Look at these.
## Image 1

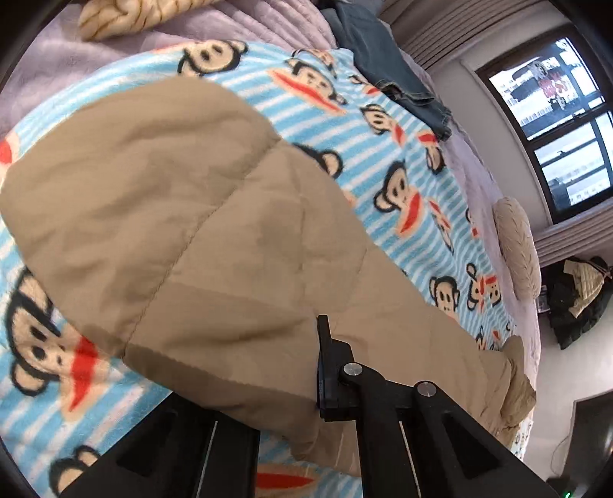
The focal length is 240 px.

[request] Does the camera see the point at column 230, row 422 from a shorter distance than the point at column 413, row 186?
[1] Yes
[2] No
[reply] 1
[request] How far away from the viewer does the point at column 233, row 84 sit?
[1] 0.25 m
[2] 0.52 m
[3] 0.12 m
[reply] 3
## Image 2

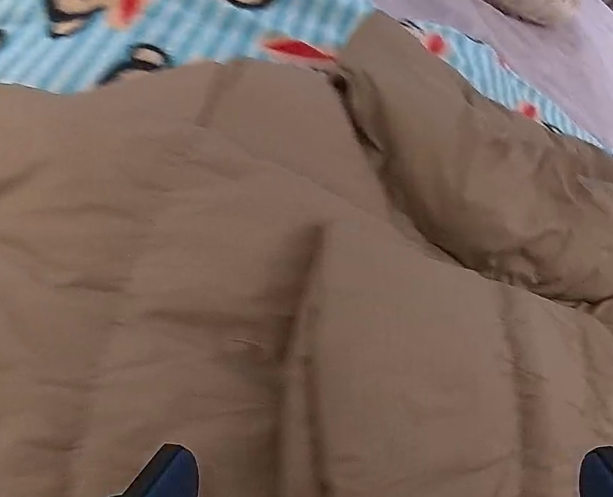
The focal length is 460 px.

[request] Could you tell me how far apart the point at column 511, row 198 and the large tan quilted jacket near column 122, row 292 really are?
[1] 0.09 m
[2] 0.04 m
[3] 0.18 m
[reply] 3
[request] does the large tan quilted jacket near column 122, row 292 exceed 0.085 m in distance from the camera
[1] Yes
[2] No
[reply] 1
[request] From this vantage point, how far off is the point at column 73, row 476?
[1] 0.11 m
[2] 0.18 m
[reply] 1
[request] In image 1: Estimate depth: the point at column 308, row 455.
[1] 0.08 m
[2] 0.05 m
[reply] 1
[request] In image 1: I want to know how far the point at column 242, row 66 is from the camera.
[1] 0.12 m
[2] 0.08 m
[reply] 1
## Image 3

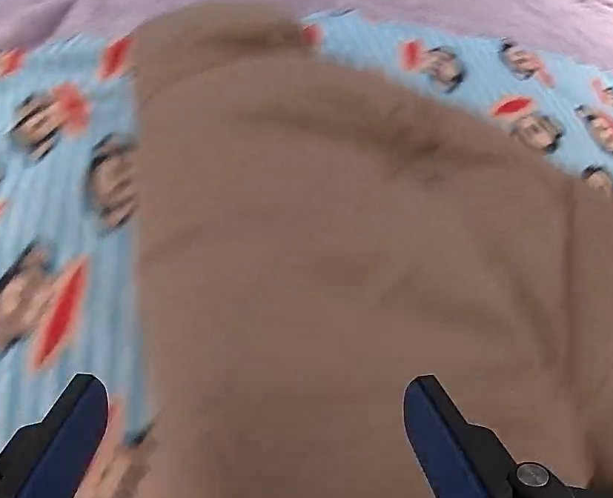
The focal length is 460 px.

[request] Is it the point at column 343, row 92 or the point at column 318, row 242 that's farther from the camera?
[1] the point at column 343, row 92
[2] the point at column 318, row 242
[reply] 1
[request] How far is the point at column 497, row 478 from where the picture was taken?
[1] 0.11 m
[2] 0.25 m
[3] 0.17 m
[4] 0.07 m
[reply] 4
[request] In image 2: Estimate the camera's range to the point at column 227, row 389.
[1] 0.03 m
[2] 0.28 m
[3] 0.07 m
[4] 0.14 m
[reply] 4
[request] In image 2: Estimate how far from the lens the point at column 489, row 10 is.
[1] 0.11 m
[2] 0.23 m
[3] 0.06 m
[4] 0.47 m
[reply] 4
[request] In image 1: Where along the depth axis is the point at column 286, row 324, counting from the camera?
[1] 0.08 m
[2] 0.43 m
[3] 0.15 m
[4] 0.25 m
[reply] 1
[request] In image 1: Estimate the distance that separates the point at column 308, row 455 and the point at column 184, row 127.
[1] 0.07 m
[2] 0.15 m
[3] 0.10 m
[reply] 2
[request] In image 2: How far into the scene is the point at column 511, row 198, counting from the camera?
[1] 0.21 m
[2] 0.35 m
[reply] 1
